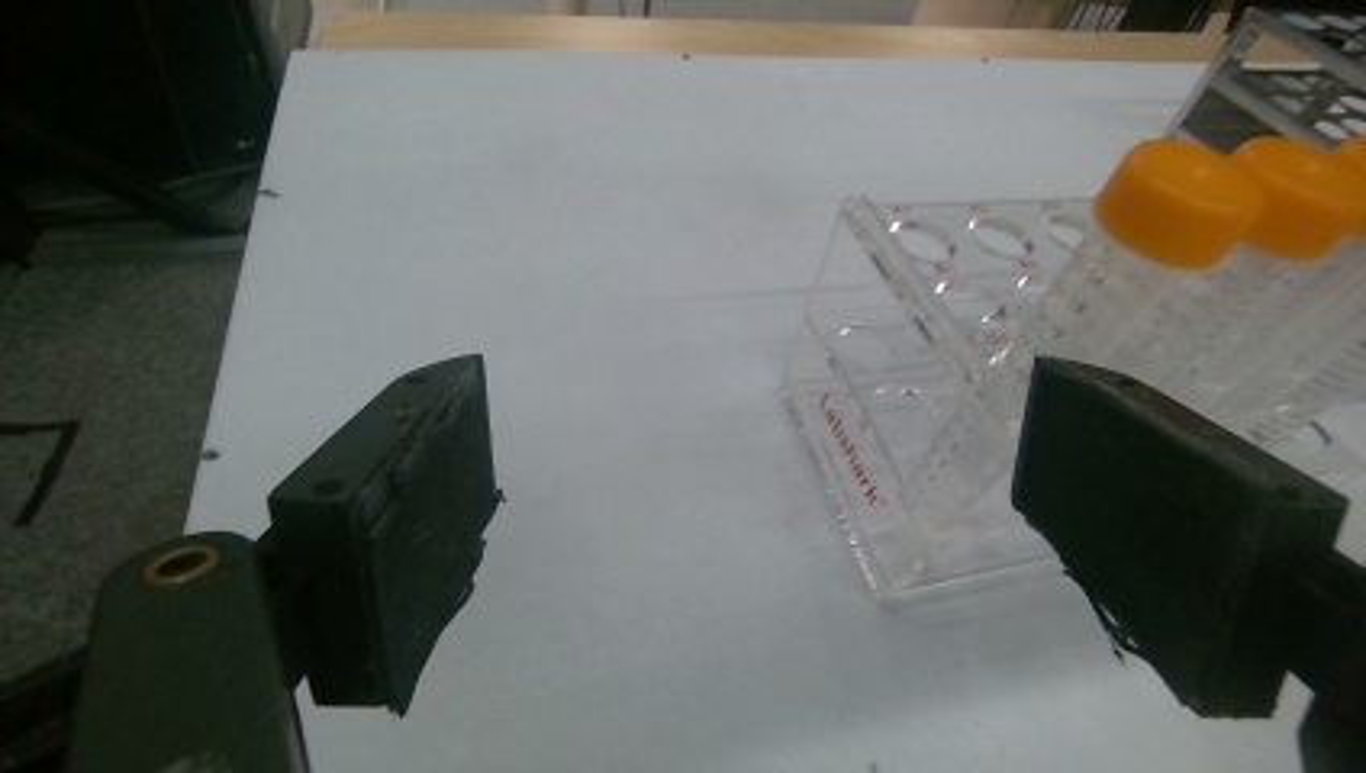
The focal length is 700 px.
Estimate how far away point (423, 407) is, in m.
0.079
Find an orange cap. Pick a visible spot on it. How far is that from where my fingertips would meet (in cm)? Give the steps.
Where the fingertips would meet: at (742, 433), depth: about 11.4 cm
Orange cap: at (1177, 201), depth: about 10.3 cm
Forward = object depth - fingertip depth = 10.3 - 11.4 = -1.1 cm
Right of the fingertips: about 6.4 cm
Down from the fingertips: about -3.5 cm
Straight-line distance = sqrt(forward^2 + right^2 + down^2) = sqrt((-1.1)^2 + 6.4^2 + (-3.5)^2) = 7.4 cm
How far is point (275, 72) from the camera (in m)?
1.289
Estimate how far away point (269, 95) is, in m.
1.269
